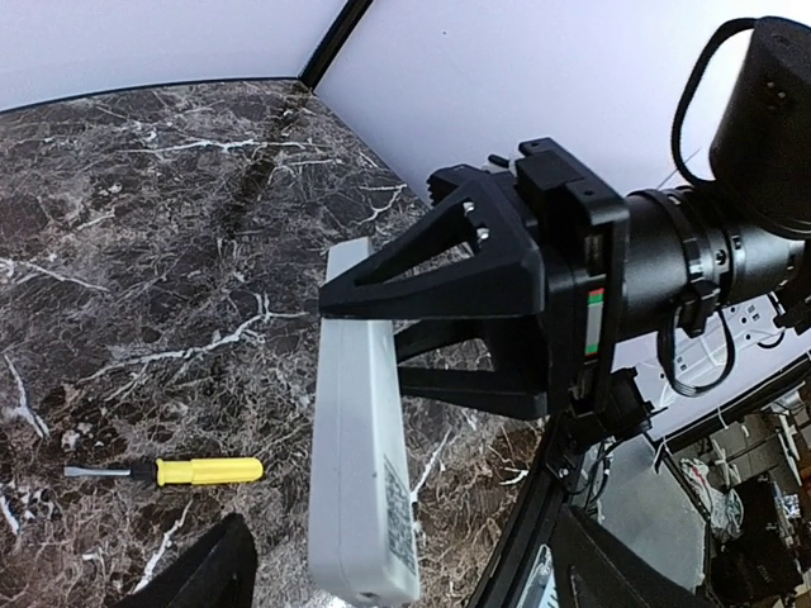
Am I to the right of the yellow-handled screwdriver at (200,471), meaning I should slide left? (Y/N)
Y

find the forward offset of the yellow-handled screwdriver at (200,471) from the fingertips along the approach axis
about 13.6 cm

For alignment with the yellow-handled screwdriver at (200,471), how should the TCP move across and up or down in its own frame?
left by 14.0 cm; down by 12.9 cm

